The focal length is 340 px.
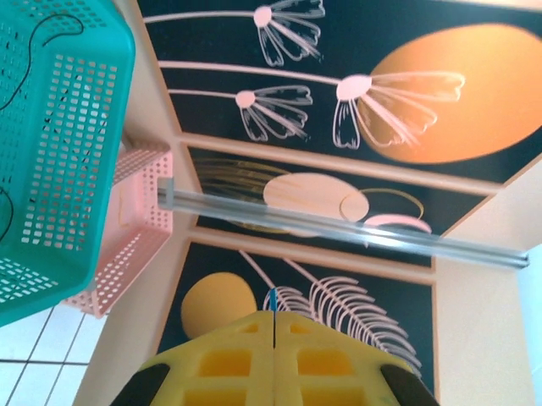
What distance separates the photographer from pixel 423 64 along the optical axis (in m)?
0.43

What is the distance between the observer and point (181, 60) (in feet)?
1.64

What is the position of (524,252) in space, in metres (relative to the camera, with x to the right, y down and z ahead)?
(0.627, 0.117, 0.814)

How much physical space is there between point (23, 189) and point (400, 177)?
2.015 ft

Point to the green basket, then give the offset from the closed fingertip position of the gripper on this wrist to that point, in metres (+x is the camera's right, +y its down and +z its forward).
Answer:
(59, 161), offset (-0.277, -0.092, 0.343)

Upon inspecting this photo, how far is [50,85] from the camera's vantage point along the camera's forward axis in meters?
0.43

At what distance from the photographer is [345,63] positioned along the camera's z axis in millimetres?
449

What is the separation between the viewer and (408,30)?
39.2cm

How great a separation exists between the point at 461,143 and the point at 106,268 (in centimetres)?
66.3

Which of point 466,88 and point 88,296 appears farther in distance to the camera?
point 88,296

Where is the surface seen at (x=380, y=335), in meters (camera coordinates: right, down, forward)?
(0.255, 0.299, 0.762)

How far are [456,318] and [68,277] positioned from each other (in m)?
0.79

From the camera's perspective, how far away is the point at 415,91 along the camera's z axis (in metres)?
0.47

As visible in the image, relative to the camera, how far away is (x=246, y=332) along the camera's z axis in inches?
3.09

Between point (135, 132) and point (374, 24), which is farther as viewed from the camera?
point (135, 132)

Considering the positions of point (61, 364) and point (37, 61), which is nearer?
point (37, 61)

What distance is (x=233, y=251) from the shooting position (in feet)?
2.81

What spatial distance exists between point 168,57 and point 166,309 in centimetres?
56.0
